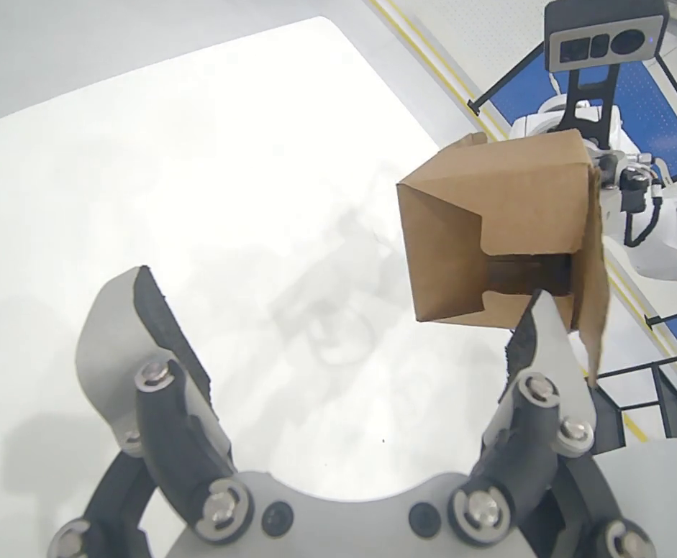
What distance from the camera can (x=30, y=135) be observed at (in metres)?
0.246

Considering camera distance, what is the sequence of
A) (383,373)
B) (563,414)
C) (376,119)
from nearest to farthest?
(563,414), (383,373), (376,119)

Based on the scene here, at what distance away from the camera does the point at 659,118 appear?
86.92 inches

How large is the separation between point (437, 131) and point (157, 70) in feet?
7.173

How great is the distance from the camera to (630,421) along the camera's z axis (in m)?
2.079

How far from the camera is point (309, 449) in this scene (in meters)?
0.282

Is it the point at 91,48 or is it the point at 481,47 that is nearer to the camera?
the point at 91,48

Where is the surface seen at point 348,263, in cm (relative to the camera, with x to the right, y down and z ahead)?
(1.2, -1.8, 39.5)

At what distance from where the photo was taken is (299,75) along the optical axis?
482mm

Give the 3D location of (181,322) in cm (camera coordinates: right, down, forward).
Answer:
(-11.7, 3.2, 26.1)

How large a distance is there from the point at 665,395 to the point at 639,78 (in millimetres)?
2102

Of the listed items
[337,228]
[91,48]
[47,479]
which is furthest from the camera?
[91,48]

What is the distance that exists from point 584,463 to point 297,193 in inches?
14.13

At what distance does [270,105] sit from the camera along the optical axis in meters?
0.421

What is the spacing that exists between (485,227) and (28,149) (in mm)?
310

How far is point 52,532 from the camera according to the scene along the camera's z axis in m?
0.174

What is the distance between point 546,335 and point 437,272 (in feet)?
0.268

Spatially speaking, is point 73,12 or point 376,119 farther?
point 73,12

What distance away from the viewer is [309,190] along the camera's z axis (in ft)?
1.322

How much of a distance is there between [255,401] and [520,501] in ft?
0.785

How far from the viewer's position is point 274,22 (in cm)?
162.6

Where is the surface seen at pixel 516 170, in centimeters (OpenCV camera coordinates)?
(7.5, -4.6, 13.9)

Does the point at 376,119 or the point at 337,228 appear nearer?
the point at 337,228
